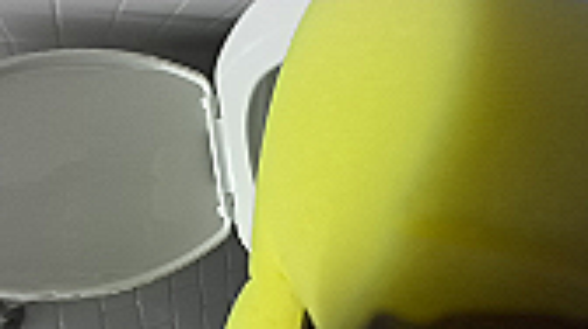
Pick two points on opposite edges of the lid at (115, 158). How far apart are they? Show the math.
True size ~ 36.6 cm
Edge pixels: (115, 50), (115, 292)
Size in pixels = 292 - 50 = 242 px
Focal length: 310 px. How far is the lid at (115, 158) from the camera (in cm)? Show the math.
Distance from the camera = focal length * true size / size in pixels = 310 * 36.6 / 242 = 46.9 cm
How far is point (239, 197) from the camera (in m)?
0.489
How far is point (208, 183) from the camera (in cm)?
51.8
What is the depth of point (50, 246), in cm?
43.2
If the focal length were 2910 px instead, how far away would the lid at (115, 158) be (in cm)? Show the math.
Distance from the camera = focal length * true size / size in pixels = 2910 * 36.6 / 242 = 440.1 cm
